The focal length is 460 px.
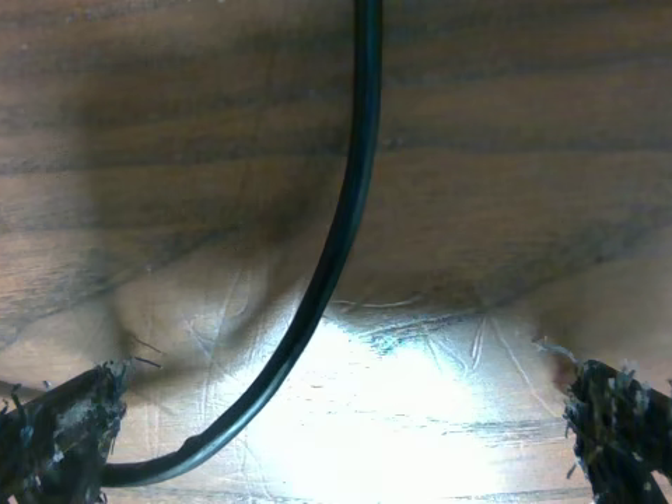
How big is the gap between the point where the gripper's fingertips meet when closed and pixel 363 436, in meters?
0.020

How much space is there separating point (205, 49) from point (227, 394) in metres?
0.075

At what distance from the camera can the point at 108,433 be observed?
9.6 cm

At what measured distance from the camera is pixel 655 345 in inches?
3.94

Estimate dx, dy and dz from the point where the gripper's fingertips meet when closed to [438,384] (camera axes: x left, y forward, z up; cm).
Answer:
(-2.4, 0.9, 0.4)

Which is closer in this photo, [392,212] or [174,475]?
[392,212]

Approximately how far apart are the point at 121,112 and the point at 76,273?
0.122 ft

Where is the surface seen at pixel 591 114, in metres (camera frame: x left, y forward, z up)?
(-0.048, 0.084, 0.026)

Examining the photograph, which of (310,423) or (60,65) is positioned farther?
(310,423)

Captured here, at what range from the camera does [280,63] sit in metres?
0.083

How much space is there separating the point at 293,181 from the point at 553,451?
91mm

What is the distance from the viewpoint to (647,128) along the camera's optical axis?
0.085 metres

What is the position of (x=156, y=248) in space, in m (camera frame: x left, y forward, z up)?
(0.038, 0.096, 0.001)

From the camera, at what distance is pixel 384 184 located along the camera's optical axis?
89 millimetres

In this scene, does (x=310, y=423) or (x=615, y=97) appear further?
(x=310, y=423)

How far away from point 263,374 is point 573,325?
0.227 ft

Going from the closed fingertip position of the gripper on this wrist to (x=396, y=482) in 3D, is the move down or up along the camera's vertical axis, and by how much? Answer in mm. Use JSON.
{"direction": "down", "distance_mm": 24}

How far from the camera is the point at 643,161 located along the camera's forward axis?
87 mm

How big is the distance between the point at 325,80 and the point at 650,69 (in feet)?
0.193

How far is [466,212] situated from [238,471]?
3.35 inches

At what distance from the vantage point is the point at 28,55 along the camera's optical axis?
84mm

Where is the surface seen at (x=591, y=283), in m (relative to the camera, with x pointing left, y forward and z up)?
(-0.054, 0.095, -0.007)

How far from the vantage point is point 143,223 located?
9.4 cm

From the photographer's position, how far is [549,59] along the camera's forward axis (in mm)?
81

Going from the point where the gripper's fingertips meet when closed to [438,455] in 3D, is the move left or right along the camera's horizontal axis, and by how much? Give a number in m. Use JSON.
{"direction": "right", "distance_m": 0.026}
